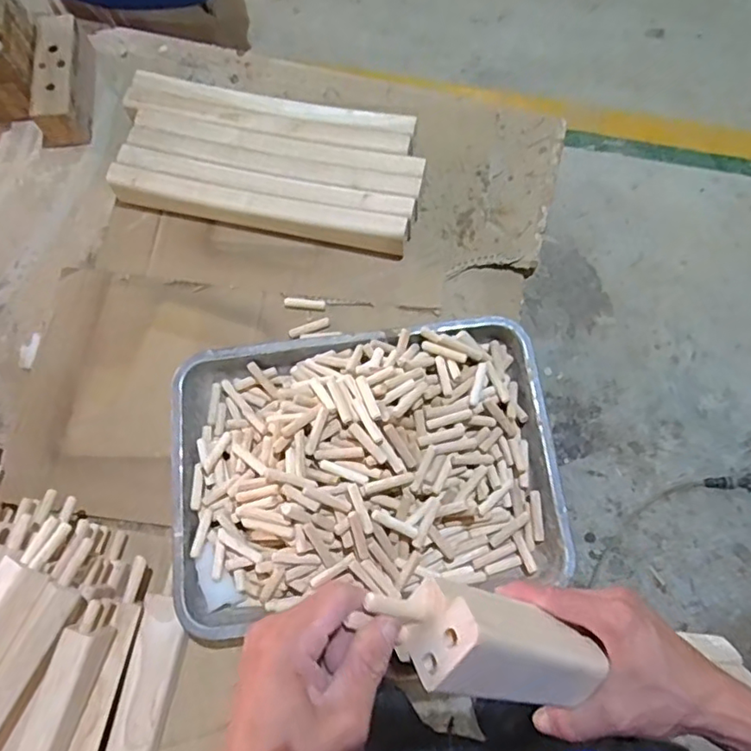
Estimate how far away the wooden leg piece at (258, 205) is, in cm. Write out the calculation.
Edge pixels: (106, 181), (405, 238)
Real size ≈ 37.5 cm
Size in the image = √((405 − 106)² + (238 − 181)²) = 304 px
Focal length ≈ 580 px
Distance = focal length × real size / size in the image = 580 × 37.5 / 304 = 71.5 cm
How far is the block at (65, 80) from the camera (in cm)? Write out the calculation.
Edge pixels: (67, 14), (59, 147)
Real size ≈ 17.8 cm
Size in the image = √((67 − 59)² + (147 − 14)²) = 133 px
Distance = focal length × real size / size in the image = 580 × 17.8 / 133 = 77.6 cm
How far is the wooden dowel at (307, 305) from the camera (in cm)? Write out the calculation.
Edge pixels: (283, 302), (326, 306)
Real size ≈ 5.2 cm
Size in the image = √((326 − 283)² + (306 − 302)²) = 43 px
Distance = focal length × real size / size in the image = 580 × 5.2 / 43 = 70.1 cm
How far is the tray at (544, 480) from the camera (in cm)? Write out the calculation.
Edge pixels: (171, 506), (553, 437)
Real size ≈ 40.9 cm
Size in the image = √((553 − 171)² + (506 − 437)²) = 388 px
Distance = focal length × real size / size in the image = 580 × 40.9 / 388 = 61.1 cm
